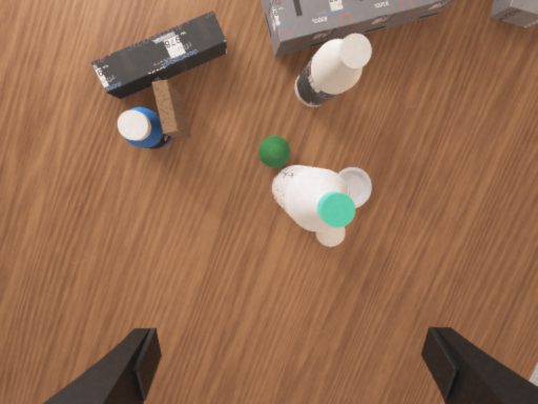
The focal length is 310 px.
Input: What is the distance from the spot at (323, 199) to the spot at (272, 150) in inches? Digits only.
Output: 5.9
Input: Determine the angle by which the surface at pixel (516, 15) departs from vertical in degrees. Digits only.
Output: 0
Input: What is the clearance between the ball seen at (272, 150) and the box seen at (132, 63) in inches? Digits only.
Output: 4.8
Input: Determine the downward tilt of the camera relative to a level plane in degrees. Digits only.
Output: 79
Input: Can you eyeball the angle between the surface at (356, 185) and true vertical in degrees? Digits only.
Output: 88
